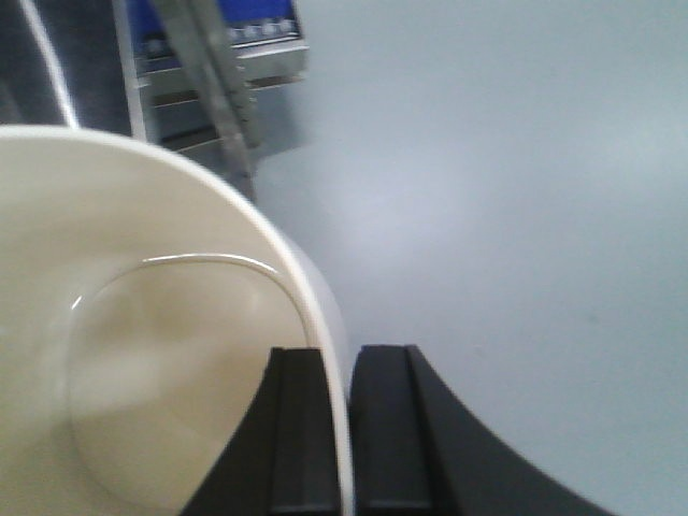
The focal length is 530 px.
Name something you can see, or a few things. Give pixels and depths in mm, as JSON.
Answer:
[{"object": "small cream-white glossy plastic bin", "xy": [140, 355], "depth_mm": 195}]

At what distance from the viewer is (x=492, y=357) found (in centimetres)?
111.8

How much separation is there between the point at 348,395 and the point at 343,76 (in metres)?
1.278

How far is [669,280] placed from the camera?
1.172 metres

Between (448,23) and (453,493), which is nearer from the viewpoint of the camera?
(453,493)

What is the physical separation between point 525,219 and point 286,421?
119.1 centimetres

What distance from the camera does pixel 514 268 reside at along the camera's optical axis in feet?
3.857

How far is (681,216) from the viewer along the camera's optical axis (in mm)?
1154

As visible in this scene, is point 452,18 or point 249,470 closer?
point 249,470

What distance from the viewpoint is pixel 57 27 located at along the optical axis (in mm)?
400

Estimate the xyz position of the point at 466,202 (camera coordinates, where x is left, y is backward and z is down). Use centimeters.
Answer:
(-28.2, -122.3, -8.7)

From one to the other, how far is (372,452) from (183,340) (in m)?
0.125

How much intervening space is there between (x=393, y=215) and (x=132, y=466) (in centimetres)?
105.7

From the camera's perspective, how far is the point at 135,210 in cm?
15.8

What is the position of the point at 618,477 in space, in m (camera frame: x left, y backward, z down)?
(-0.537, -1.045, 0.464)

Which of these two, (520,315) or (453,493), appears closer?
(453,493)

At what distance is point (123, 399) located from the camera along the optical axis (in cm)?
19.3

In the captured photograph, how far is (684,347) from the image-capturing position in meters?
0.943
